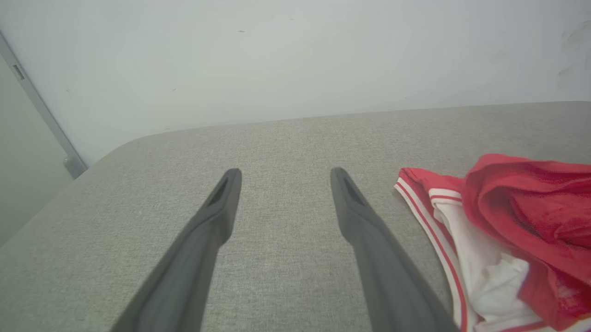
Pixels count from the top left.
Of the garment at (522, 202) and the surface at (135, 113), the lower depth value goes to the garment at (522, 202).
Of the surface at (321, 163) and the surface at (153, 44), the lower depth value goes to the surface at (321, 163).
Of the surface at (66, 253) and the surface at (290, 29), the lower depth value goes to the surface at (66, 253).
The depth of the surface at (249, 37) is 542 millimetres.
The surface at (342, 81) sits 599 millimetres from the camera.
